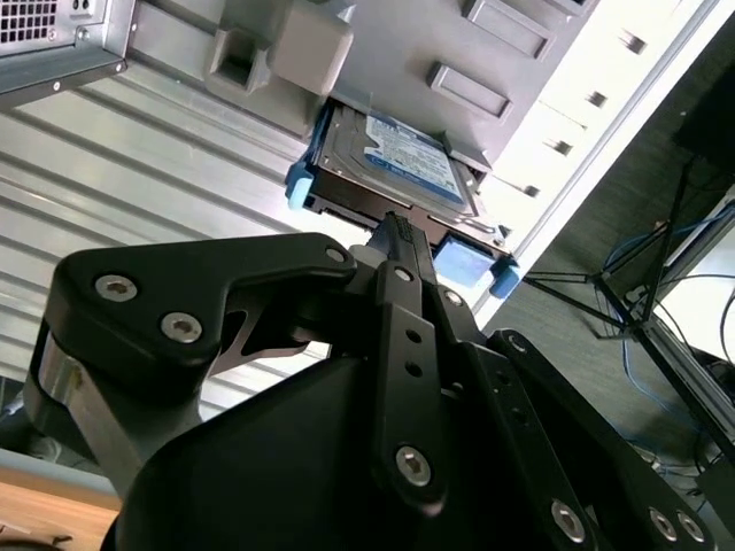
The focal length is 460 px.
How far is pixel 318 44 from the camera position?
0.585 ft

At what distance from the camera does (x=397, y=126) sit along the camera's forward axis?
1.003 feet

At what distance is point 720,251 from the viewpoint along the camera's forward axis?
1.179 m

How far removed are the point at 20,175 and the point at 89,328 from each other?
38.3 centimetres

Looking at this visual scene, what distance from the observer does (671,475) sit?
190.7cm

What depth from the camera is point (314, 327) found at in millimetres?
110

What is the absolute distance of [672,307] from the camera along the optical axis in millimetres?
1267

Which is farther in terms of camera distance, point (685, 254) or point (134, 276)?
point (685, 254)

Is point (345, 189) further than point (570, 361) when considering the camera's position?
No

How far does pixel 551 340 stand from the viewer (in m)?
1.534

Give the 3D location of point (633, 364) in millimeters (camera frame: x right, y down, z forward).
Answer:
(939, 322, 1584)

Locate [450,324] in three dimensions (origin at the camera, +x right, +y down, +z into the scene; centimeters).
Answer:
(2.1, 1.3, 11.1)

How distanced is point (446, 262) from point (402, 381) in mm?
143

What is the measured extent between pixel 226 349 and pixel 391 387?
0.128 feet

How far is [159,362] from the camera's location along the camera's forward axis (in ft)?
0.220

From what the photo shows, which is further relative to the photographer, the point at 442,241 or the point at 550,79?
the point at 550,79

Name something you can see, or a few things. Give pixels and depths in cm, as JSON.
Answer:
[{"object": "disk", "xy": [396, 160], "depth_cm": 24.6}]

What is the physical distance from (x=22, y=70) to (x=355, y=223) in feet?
0.609
